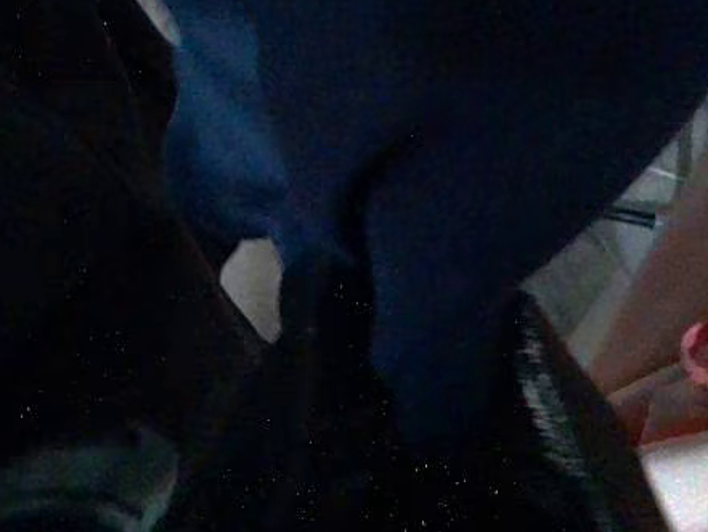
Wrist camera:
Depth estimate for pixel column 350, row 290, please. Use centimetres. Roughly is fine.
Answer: 7 cm
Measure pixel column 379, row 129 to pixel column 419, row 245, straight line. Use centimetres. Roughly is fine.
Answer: 1 cm
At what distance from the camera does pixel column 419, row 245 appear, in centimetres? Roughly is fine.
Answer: 6 cm
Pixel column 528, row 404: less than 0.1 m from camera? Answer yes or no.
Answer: yes
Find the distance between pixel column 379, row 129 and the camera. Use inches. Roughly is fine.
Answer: 2 in
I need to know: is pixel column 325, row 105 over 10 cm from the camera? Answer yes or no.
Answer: no
